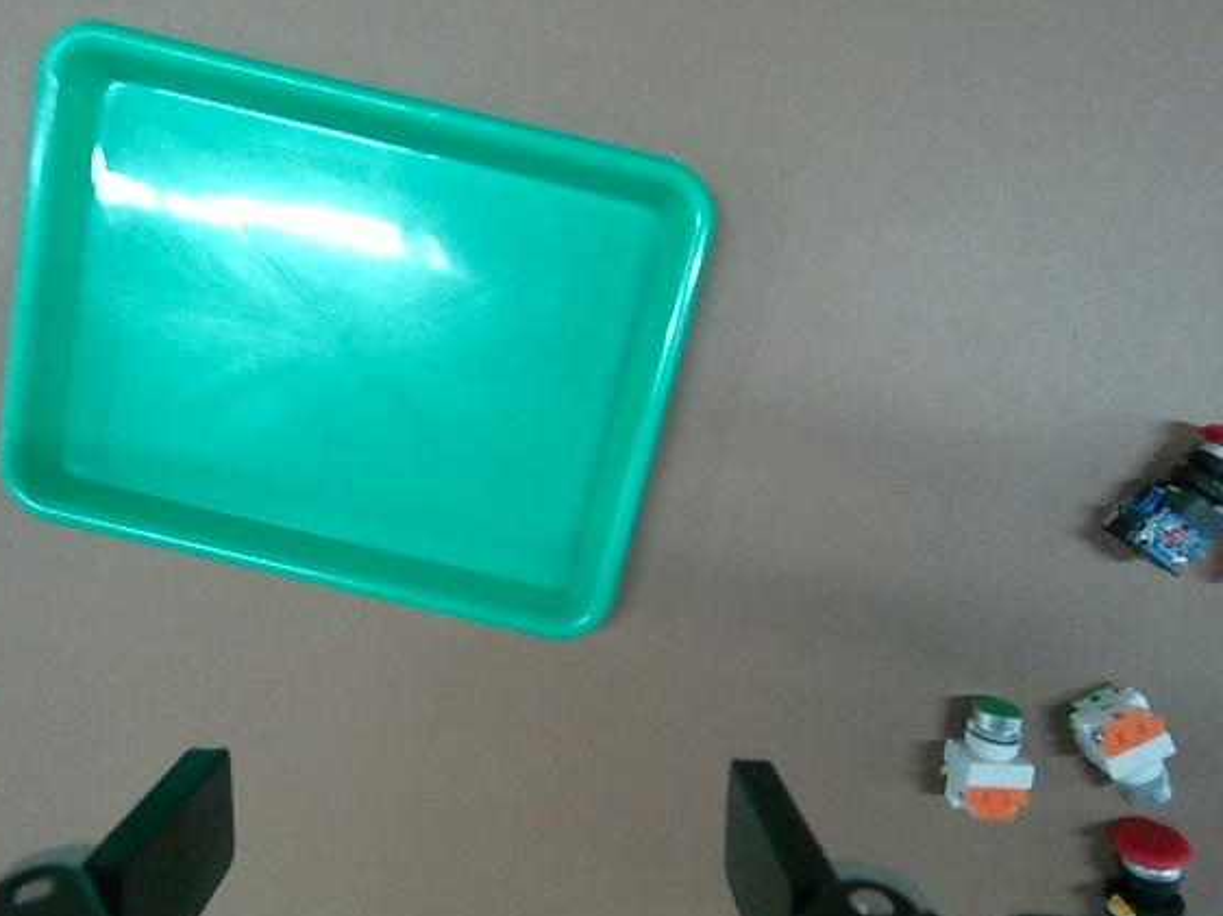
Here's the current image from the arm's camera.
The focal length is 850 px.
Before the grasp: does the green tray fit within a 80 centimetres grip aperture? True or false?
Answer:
true
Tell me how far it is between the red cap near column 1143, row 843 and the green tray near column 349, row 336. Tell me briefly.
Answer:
About 54.0 centimetres apart.
